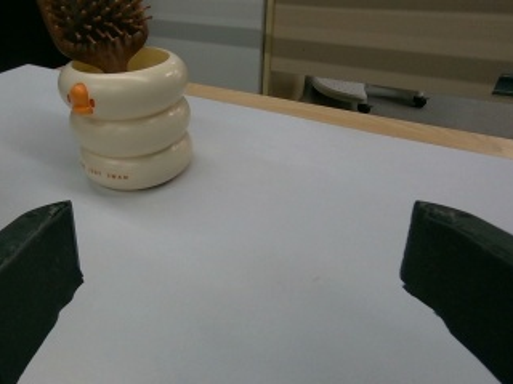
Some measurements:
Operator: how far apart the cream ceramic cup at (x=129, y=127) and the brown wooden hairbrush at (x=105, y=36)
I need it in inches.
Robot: About 2.9 in.
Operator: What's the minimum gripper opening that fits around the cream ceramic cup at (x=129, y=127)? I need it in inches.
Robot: About 3.8 in.
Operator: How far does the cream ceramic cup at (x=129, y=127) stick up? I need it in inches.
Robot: About 3.9 in.
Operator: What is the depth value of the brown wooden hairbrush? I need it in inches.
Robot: About 10.6 in.
